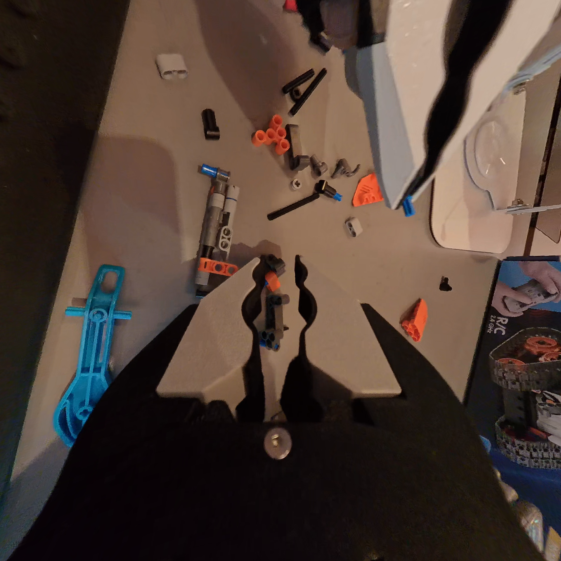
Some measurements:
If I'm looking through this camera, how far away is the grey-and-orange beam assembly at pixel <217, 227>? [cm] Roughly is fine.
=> The grey-and-orange beam assembly at pixel <217, 227> sits about 14 centimeters away.
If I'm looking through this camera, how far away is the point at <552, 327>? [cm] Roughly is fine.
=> The point at <552, 327> sits about 25 centimeters away.
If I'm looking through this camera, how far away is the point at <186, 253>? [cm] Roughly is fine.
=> The point at <186, 253> sits about 15 centimeters away.
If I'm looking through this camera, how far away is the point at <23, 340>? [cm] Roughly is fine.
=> The point at <23, 340> sits about 11 centimeters away.
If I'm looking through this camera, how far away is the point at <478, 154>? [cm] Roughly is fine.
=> The point at <478, 154> sits about 26 centimeters away.
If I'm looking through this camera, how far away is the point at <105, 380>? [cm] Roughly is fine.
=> The point at <105, 380> sits about 13 centimeters away.
